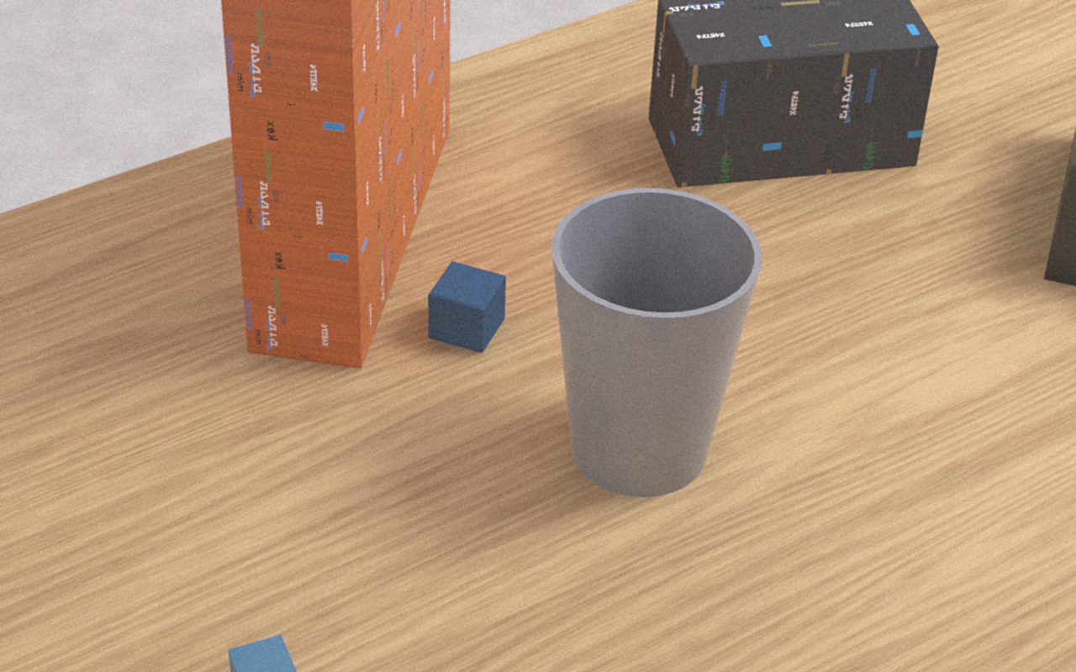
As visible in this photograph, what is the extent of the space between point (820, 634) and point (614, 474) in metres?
0.110

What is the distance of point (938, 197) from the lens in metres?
1.036

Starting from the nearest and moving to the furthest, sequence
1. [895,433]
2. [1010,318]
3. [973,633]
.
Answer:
[973,633]
[895,433]
[1010,318]

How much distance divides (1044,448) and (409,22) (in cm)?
33.7

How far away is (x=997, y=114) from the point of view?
1095 mm

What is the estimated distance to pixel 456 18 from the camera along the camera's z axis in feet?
9.377

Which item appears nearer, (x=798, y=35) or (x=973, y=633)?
(x=973, y=633)

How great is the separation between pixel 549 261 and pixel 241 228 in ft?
0.555

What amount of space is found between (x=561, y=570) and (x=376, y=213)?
0.184 metres

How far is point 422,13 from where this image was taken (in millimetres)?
947

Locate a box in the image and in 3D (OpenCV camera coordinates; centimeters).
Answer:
(788, 87), at (12.3, -12.2, 100.7)

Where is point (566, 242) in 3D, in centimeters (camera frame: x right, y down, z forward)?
(1.1, -3.8, 83.1)

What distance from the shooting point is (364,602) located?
81.5 centimetres

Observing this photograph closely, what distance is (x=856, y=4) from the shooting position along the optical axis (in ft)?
3.393

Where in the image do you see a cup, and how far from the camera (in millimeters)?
(649, 359), 803 millimeters

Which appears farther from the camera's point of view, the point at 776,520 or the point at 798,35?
the point at 798,35

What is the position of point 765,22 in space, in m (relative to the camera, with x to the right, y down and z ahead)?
(0.112, -0.155, 1.018)

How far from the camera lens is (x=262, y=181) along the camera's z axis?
86.3 cm

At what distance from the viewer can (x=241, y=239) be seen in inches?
34.83
